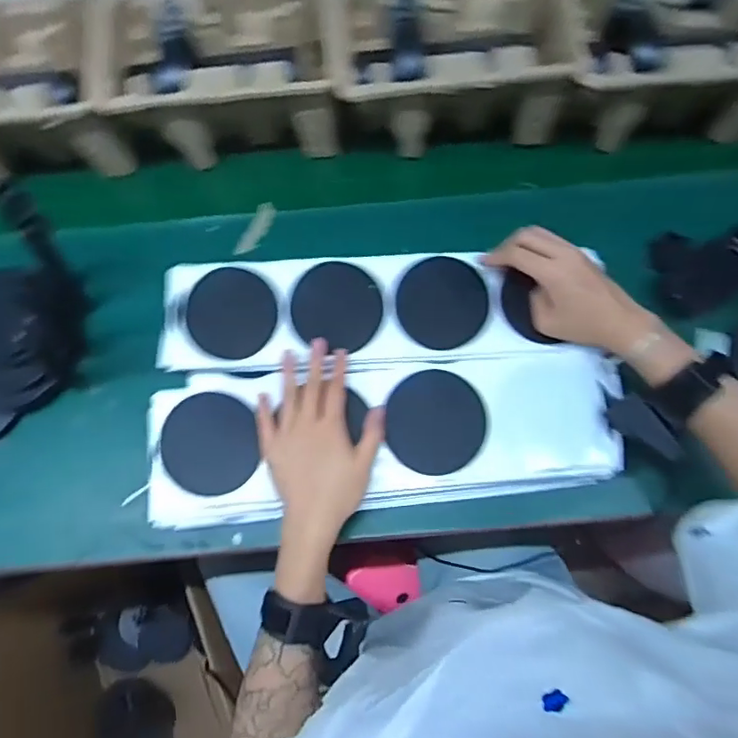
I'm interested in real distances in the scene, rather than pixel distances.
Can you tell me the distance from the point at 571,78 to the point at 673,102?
0.144 meters

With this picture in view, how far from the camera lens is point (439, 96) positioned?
54.9 centimetres

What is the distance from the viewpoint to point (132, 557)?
51.7 centimetres

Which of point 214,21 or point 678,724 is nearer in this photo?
point 678,724

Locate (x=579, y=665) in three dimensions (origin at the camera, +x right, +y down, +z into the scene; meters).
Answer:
(0.108, 0.152, 0.270)

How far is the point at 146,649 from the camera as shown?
1119mm

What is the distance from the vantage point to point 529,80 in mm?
529

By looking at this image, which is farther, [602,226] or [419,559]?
[419,559]

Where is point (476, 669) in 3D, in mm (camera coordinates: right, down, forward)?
(61, 170, 299)

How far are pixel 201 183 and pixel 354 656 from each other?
0.534m

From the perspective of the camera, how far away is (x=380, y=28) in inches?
23.00

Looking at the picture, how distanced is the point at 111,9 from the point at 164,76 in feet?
0.318

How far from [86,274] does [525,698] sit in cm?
53.5

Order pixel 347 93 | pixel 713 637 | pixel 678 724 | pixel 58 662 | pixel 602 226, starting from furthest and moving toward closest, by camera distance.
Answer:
pixel 58 662
pixel 602 226
pixel 347 93
pixel 713 637
pixel 678 724

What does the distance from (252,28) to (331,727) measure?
0.635m

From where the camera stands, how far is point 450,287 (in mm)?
537

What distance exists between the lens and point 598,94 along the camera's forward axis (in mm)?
548

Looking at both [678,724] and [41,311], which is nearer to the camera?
[678,724]

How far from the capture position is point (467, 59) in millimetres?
529

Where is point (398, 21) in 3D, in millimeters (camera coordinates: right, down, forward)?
(30, -342, 578)

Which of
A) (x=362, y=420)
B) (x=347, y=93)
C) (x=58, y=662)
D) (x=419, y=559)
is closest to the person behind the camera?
(x=362, y=420)

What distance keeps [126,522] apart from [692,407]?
51.3cm

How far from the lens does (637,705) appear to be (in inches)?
9.22
